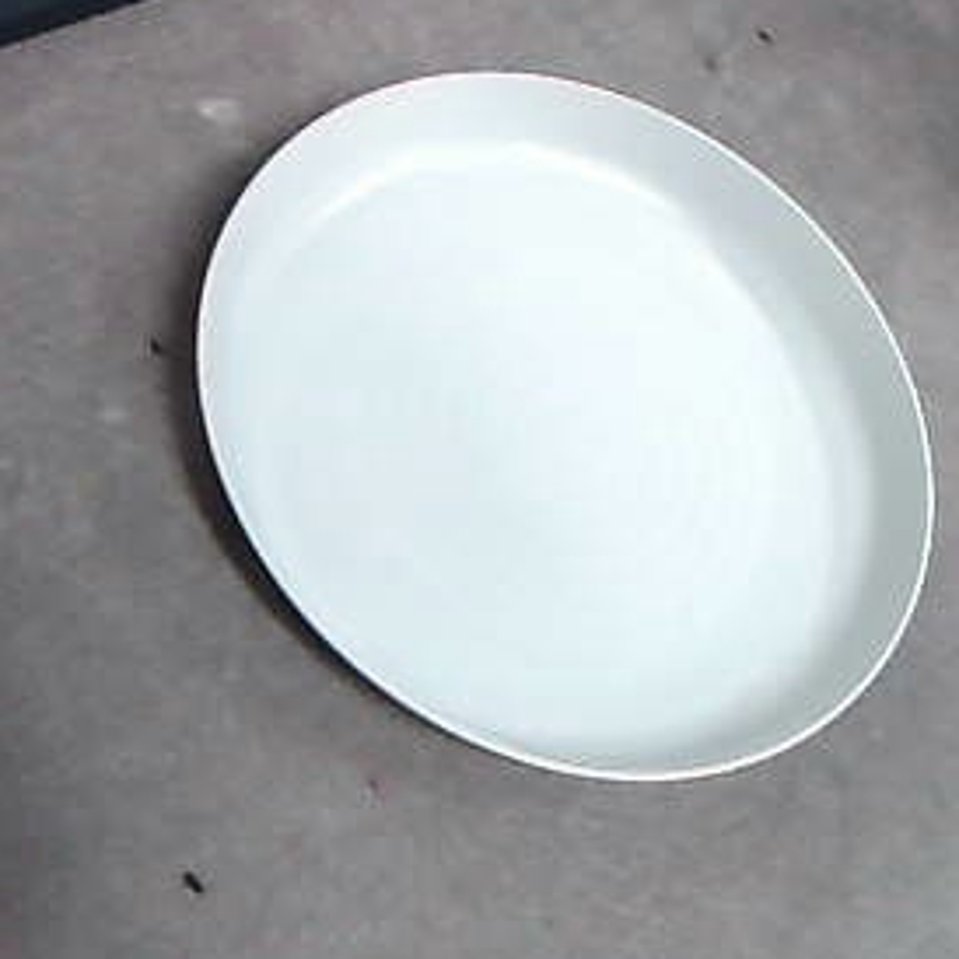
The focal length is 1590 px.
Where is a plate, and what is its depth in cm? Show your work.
Position in the image: (568, 446)
Edges: (287, 147), (844, 704)
Span in pixels = sqrt((844 - 287)**2 + (704 - 147)**2) = 788 px
True span ~ 18.7 cm
Depth = focal length * true span / span in pixels = 1590 * 18.7 / 788 = 37.7 cm
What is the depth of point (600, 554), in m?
0.382
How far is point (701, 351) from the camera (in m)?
0.416
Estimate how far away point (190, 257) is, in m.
0.371
